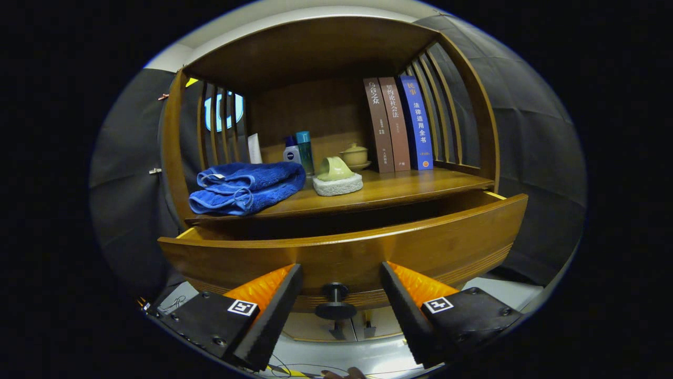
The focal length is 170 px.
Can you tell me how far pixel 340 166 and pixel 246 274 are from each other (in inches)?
8.15

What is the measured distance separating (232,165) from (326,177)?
22.8 centimetres

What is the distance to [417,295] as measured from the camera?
80mm

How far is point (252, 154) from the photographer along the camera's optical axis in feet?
1.42

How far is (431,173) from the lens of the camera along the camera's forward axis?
0.974 feet

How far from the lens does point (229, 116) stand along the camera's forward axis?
369 mm

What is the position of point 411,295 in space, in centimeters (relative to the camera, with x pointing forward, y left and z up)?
(8.2, -4.3, -6.9)

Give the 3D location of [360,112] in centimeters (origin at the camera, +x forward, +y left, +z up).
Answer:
(47.1, -6.3, 29.8)

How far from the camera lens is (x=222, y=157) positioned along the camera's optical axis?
34.3 centimetres

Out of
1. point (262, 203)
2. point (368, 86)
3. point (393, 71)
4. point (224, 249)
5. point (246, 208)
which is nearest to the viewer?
point (224, 249)

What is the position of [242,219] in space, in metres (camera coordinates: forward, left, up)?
(0.199, 0.130, -0.035)

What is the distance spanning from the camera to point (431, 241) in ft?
0.43

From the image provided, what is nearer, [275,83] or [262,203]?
[262,203]

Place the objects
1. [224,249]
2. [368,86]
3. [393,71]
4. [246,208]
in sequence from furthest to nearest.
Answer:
[393,71] → [368,86] → [246,208] → [224,249]

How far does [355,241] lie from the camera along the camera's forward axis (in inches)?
5.07

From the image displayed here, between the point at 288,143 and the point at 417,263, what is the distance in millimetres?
460

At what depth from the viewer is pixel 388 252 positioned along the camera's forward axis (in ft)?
0.43

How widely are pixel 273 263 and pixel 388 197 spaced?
14.9 centimetres

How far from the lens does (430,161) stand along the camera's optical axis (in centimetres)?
34.1

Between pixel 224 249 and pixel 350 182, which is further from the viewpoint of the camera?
pixel 350 182

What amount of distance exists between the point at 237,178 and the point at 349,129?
377 millimetres

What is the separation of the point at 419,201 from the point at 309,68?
19.16 inches

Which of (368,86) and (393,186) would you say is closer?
(393,186)
